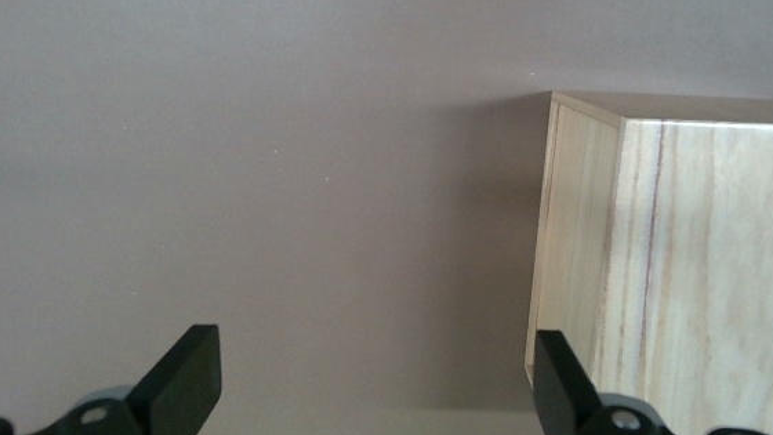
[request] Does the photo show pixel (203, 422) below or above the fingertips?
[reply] Pixel (203, 422) appears below the fingertips in the photo.
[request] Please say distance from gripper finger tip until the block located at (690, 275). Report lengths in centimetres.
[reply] I'd put it at 34.4 centimetres.
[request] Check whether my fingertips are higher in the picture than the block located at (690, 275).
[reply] No.
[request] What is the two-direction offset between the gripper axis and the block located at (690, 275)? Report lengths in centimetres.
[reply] It's 23.0 centimetres right and 5.2 centimetres down in the gripper's frame.
